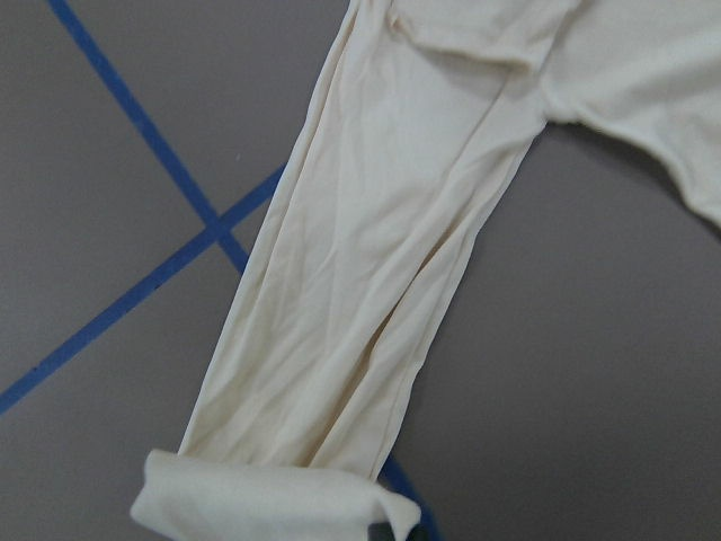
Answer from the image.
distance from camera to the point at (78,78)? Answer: 34.8 centimeters
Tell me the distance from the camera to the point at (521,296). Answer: 29.7 centimeters
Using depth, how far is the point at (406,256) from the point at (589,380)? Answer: 12.3 centimeters
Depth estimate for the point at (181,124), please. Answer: 33.3 centimeters
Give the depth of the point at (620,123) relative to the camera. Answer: 29.1 centimeters
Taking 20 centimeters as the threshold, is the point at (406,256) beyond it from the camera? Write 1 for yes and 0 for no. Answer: 1
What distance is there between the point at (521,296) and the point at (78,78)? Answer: 31.8 centimeters
